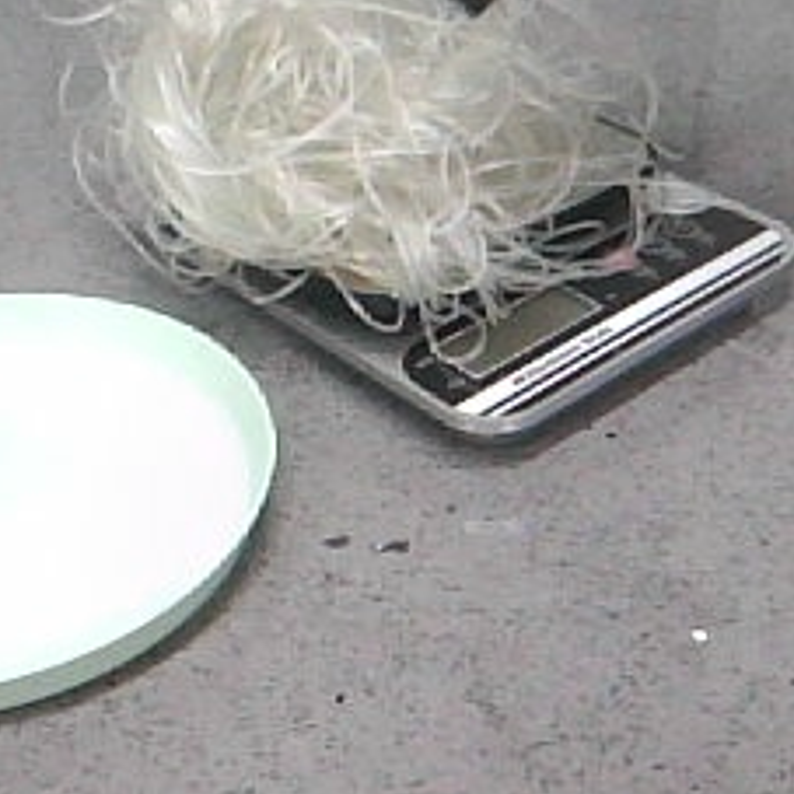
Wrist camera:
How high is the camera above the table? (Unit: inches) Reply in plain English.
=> The camera is 12.4 inches above the table.
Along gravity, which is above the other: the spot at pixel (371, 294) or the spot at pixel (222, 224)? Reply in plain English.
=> The one that's higher is the spot at pixel (222, 224).
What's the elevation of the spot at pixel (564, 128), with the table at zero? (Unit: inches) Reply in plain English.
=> The spot at pixel (564, 128) is 2.2 inches above the table.
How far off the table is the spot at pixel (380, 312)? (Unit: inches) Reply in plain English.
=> Relative to the table, the height of the spot at pixel (380, 312) is 1.1 inches.
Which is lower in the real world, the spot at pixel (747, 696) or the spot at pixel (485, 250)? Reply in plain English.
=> Of the spot at pixel (747, 696) and the spot at pixel (485, 250), the spot at pixel (747, 696) is lower.
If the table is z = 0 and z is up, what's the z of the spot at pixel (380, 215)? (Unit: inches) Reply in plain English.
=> Measured up from the table, the spot at pixel (380, 215) is at 2.4 inches.
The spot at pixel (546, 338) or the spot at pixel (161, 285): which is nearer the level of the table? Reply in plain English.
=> Of the spot at pixel (546, 338) and the spot at pixel (161, 285), the spot at pixel (161, 285) is lower.
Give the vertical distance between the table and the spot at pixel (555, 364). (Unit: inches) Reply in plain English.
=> Measured up from the table, the spot at pixel (555, 364) is at 0.8 inches.
